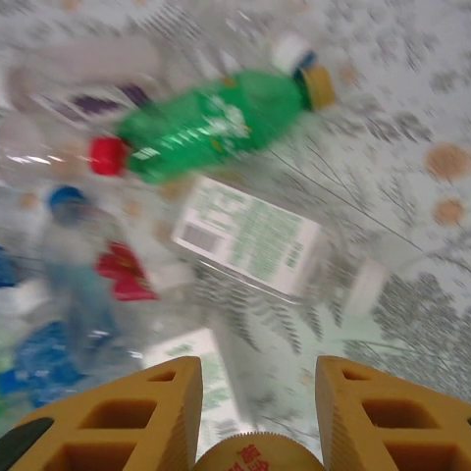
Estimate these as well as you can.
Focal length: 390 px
- The green bottle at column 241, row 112: which way does the white bottle cap at column 372, row 275 have to move to get there, right or left?
= left
- In screen terms, is the white bottle cap at column 372, row 275 up or down from the green bottle?
= down
